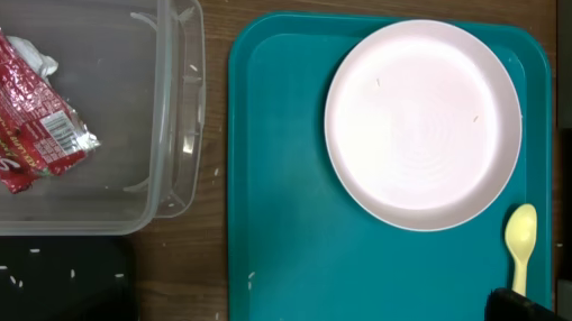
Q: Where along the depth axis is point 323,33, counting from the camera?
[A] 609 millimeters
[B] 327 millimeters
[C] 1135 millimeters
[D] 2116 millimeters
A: B
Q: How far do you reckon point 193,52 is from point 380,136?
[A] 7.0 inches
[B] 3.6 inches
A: A
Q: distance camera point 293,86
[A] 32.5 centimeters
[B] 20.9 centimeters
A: A
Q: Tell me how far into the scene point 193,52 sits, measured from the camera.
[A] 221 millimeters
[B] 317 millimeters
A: B
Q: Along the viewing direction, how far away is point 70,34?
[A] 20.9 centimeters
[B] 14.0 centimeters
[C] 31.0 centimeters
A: C
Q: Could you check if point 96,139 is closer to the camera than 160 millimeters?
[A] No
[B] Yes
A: A
